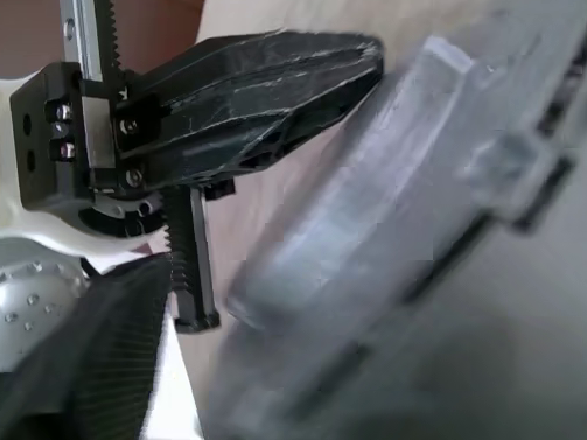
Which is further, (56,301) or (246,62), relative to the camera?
(56,301)

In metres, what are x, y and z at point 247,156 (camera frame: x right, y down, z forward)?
(-0.010, -0.014, 0.101)

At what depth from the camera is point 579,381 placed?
0.059 meters

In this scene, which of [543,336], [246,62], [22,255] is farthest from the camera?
[22,255]

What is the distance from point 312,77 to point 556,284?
0.183 ft

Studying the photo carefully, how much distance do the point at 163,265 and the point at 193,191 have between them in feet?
0.144

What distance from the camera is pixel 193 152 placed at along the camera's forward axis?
0.106 meters

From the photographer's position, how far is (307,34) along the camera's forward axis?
9.2cm

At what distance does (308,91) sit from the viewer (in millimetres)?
91

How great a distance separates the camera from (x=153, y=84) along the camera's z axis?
11.1cm

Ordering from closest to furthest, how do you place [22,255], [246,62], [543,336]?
1. [543,336]
2. [246,62]
3. [22,255]

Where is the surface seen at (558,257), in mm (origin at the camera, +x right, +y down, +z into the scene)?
(36, 5, 63)

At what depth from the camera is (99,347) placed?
6.5 centimetres

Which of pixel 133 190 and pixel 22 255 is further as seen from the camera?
pixel 22 255

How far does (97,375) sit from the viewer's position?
63 mm

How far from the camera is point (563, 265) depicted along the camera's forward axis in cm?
6.3

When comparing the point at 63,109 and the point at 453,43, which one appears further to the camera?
the point at 63,109

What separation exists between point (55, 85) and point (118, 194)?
31mm

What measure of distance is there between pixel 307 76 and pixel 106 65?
56 mm

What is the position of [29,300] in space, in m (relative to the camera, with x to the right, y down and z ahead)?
(-0.112, 0.034, 0.190)

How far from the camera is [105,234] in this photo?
0.449 ft

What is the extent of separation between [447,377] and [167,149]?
3.13 inches
